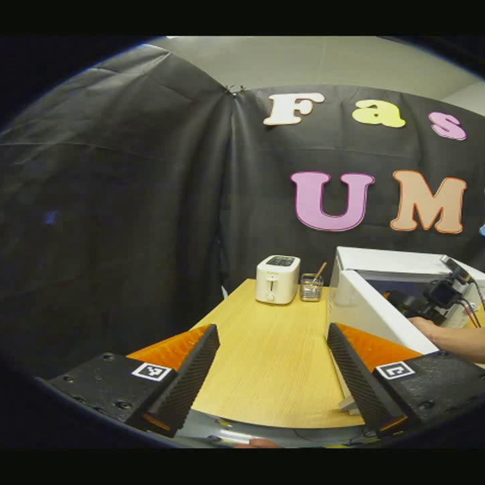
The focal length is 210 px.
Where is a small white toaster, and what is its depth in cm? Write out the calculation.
Position in the image: (277, 270)
Opposite edges: (256, 278), (297, 280)
Apparent size = sqrt((297 - 256)^2 + (280 - 278)^2) = 41 px
Actual size: about 13.4 cm
Distance from the camera = focal length * actual size / apparent size = 210 * 13.4 / 41 = 68.6 cm
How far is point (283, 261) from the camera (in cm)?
76.3
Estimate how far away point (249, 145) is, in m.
0.79
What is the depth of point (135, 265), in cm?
54.4
